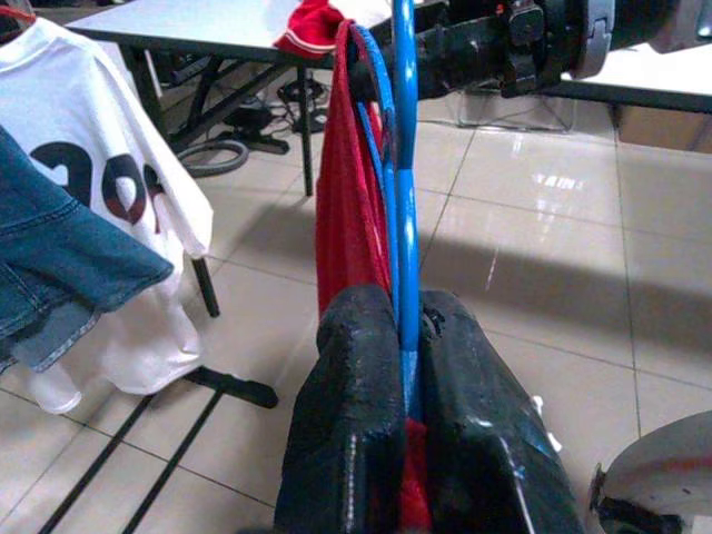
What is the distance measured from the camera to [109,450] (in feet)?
2.95

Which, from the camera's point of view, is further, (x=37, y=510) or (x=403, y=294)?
(x=37, y=510)

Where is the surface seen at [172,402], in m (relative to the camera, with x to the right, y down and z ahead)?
(-0.398, 0.283, 0.962)

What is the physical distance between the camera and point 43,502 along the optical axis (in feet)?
2.77

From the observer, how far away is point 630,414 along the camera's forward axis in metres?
0.90

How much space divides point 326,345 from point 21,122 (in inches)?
21.98

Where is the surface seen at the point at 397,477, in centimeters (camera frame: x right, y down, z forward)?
(0.5, 2.7, 5.9)

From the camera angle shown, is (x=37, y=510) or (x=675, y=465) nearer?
(x=675, y=465)

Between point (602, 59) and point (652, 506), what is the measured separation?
0.47 m

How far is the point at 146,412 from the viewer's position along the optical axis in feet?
3.12

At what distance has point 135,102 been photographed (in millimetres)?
522

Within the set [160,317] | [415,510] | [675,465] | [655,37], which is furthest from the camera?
[160,317]

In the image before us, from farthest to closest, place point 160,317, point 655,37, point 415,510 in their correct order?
point 160,317 → point 655,37 → point 415,510

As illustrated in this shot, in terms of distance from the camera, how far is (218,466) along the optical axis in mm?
870

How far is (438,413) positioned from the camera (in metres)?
0.06

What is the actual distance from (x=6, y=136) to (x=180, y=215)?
0.25 meters

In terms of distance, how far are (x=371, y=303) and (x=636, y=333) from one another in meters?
1.15

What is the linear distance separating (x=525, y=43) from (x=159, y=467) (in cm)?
95.2

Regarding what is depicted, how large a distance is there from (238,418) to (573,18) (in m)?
0.92

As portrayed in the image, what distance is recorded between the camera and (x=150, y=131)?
0.55 metres

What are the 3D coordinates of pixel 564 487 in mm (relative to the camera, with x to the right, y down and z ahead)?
(26, 28, 57)

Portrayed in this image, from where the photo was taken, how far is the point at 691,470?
0.41 meters
